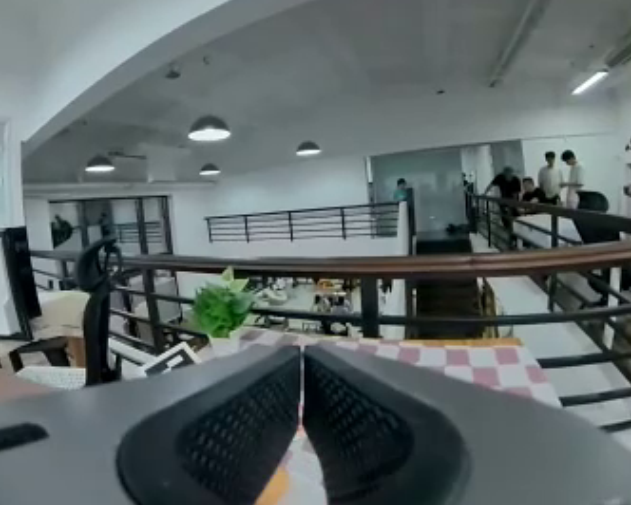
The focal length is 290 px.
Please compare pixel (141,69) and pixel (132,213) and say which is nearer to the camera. Pixel (141,69)
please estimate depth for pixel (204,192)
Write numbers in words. Seven hundred forty centimetres
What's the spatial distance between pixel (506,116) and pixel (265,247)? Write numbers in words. Six hundred forty-three centimetres
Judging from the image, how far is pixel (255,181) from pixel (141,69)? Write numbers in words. Five hundred seventy-seven centimetres
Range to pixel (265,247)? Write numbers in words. Seven hundred fifty-five centimetres
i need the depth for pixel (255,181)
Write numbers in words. Seven hundred four centimetres
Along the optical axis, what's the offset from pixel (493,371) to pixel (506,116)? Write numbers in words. Four hundred twelve centimetres
